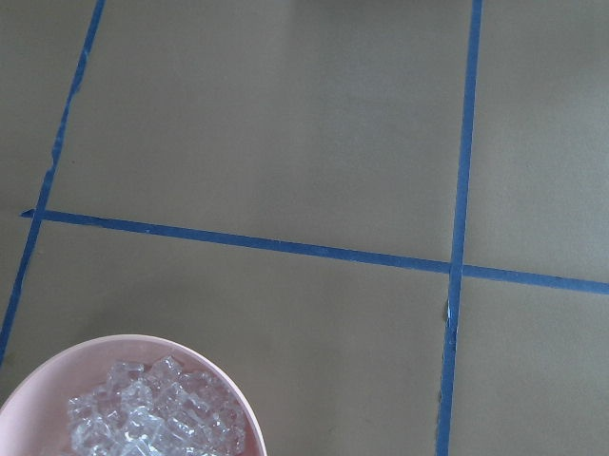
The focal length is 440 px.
<question>Say the depth of the point at x=304, y=340.</question>
<answer>The point at x=304, y=340 is at a depth of 38.9 cm.</answer>
<question>Need depth of the point at x=555, y=155 from the camera.</question>
<answer>Relative to the camera, the point at x=555, y=155 sits at a depth of 41.1 cm.</answer>
<question>I want to know how far the point at x=143, y=155 is from the camera.</question>
<answer>The point at x=143, y=155 has a depth from the camera of 43.8 cm.</answer>
<question>Quick one: depth of the point at x=496, y=22?</question>
<answer>Measured from the camera, the point at x=496, y=22 is 44.5 cm away.</answer>
<question>What's the z-distance of the point at x=265, y=89 from the camera?</question>
<answer>The distance from the camera to the point at x=265, y=89 comes out to 44.5 cm.</answer>
<question>Give an estimate of the distance between the point at x=236, y=330 and the point at x=496, y=22.</question>
<answer>The point at x=236, y=330 and the point at x=496, y=22 sit about 39.7 cm from each other.</answer>
<question>does the camera sit more than 84 cm from the point at x=236, y=330
(Y/N)</question>
<answer>N</answer>
